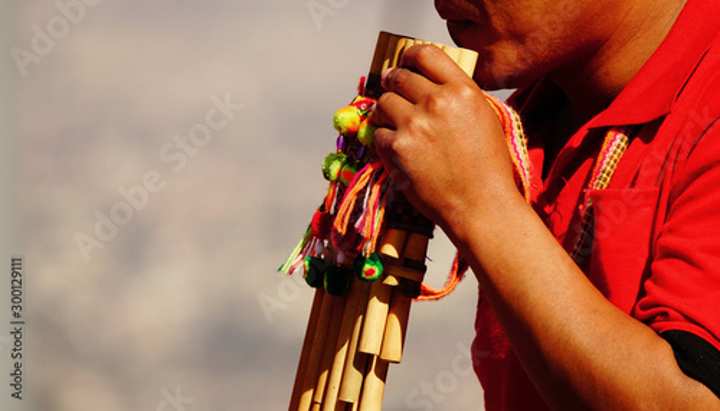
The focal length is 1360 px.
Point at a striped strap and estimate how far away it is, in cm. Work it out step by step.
Pixel: (599, 183)
Endpoints: (575, 261), (619, 127)
Span in the image = √((619 - 575)² + (261 - 127)²) = 141 px
Actual span ≈ 12.0 cm
Distance = focal length · actual span / span in the image = 1360 · 12.0 / 141 = 115.7 cm
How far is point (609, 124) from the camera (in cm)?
117.1
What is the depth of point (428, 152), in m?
1.109
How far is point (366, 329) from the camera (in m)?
1.210
